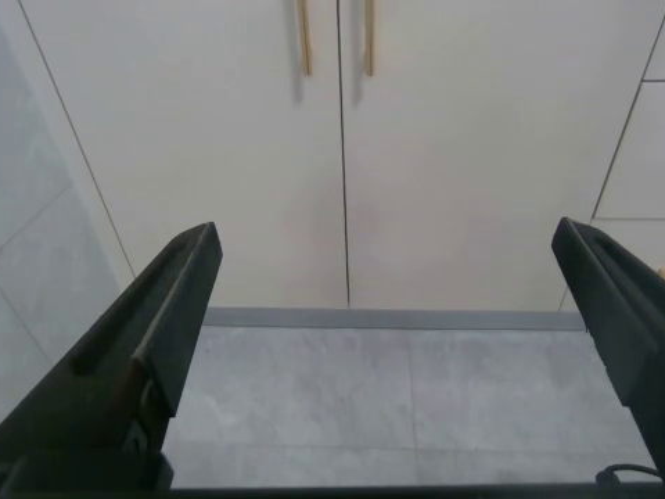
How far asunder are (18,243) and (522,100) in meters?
0.752

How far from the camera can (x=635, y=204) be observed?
27.99 inches

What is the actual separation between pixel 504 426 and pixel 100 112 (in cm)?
87.2

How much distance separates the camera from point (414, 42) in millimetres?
588

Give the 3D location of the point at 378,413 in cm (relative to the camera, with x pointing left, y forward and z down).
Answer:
(-9.1, 85.7, 31.9)

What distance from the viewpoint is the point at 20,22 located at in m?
0.616

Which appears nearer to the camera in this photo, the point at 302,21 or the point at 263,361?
the point at 302,21

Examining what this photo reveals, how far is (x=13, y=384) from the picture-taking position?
2.135 feet

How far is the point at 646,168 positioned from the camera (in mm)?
669

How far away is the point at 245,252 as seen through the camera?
0.838m

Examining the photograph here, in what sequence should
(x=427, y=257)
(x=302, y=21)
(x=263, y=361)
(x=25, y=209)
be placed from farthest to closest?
(x=263, y=361) > (x=427, y=257) > (x=25, y=209) > (x=302, y=21)

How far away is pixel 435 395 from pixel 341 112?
575mm

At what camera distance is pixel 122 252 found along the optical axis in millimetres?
860

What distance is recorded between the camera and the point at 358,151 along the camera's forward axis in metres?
0.695

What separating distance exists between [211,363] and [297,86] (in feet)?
2.053

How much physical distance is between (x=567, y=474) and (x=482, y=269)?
0.383 metres

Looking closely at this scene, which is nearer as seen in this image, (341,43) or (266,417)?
(341,43)

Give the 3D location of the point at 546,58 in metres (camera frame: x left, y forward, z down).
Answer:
(-0.289, 0.586, -0.258)

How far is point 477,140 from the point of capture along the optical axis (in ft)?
2.184

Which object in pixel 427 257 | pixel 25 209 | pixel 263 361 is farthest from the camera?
pixel 263 361

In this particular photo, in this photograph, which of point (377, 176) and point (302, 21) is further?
point (377, 176)

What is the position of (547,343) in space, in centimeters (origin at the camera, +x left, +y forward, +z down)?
(-47.6, 95.4, 20.7)

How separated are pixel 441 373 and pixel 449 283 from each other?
20.6 cm
